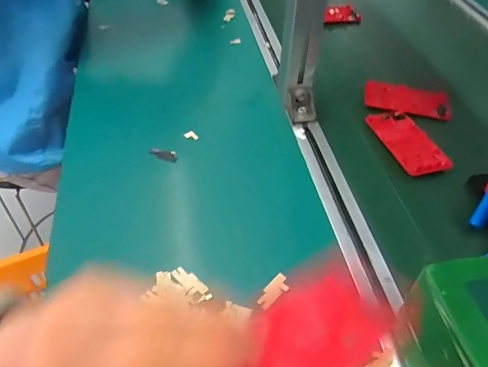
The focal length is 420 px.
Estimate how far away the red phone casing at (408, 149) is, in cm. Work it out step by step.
Edge pixels: (365, 118), (452, 167)
Physical size ≈ 13.2 cm
Size in pixels = sqrt((452 - 365)^2 + (167 - 118)^2) = 100 px
Depth = focal length * physical size / size in pixels = 420 * 13.2 / 100 = 55.4 cm
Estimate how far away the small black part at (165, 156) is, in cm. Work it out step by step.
Edge pixels: (150, 153), (177, 157)
Physical size ≈ 3.6 cm
Size in pixels = sqrt((177 - 150)^2 + (157 - 153)^2) = 27 px
Depth = focal length * physical size / size in pixels = 420 * 3.6 / 27 = 56.0 cm
